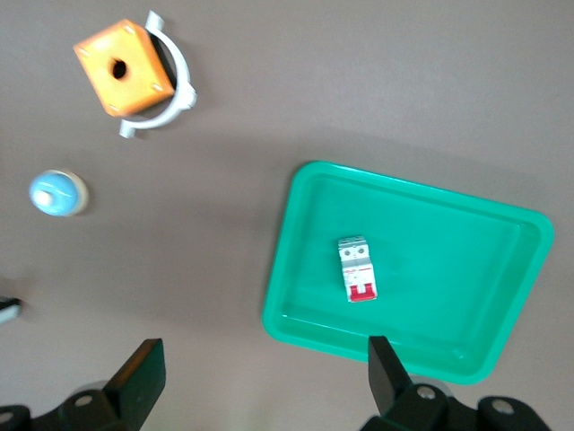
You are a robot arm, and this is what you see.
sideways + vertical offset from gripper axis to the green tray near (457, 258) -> 9.6 inches to the right and 1.3 inches down
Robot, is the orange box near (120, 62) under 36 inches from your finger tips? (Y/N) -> Y
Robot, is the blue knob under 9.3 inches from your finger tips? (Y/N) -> N
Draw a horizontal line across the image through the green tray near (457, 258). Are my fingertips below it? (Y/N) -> Y
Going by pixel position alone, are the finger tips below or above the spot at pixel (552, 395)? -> above
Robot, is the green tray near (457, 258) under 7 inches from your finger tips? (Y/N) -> N
